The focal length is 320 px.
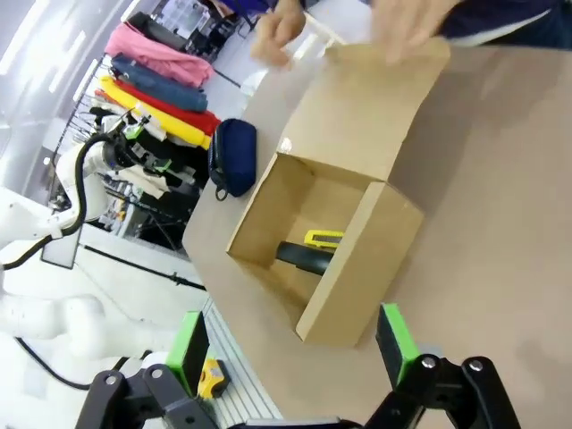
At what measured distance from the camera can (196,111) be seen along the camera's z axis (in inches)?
70.04

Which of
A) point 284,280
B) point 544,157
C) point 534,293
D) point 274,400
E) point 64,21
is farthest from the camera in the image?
point 64,21

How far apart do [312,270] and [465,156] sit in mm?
238

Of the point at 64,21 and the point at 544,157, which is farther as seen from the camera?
the point at 64,21

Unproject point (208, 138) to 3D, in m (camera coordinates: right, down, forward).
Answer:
(-0.453, -0.485, 1.807)

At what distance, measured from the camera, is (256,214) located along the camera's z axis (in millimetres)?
506

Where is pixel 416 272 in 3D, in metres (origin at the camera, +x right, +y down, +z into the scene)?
(0.143, 0.056, 0.335)

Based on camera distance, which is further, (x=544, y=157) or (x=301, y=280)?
(x=301, y=280)

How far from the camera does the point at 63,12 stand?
257.0cm

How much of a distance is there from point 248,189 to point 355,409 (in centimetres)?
51.4

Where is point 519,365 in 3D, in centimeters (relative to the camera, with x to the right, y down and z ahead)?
(20.2, 12.5, 20.9)

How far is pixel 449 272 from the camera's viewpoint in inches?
11.95

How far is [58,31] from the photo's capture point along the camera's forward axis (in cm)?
277.2

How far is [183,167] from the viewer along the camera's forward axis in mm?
1881

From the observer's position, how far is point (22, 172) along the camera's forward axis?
3966 mm

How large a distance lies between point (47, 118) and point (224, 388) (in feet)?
18.335

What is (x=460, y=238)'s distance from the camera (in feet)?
1.000

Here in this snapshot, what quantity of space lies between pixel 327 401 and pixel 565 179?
365 millimetres

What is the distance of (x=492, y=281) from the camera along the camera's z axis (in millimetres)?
262

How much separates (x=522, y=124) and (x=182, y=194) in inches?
112.28

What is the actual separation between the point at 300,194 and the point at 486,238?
31.6 centimetres

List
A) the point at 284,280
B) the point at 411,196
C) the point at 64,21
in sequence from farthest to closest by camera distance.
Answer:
the point at 64,21 > the point at 284,280 > the point at 411,196

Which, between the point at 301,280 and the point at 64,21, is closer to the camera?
the point at 301,280
